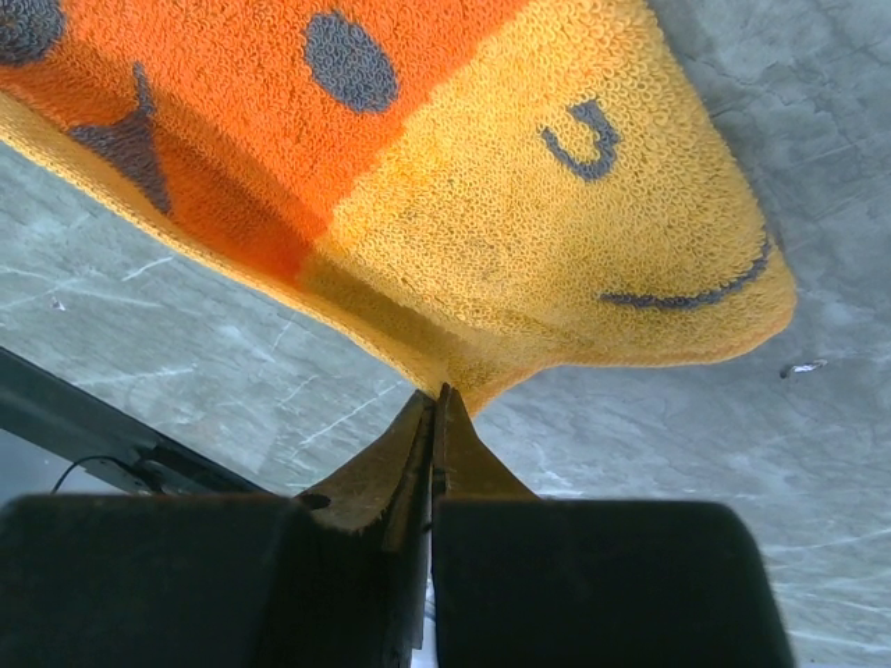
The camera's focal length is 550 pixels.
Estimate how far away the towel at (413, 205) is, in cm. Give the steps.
Real span: about 14.6 cm
Opposite edges: (106, 205), (756, 205)
Span in the image = 756 - 106 = 650 px
Depth = focal length * real span / span in the image = 550 * 14.6 / 650 = 12.4 cm
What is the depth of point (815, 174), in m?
0.106
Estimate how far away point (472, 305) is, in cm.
14.3
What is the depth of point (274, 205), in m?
0.135
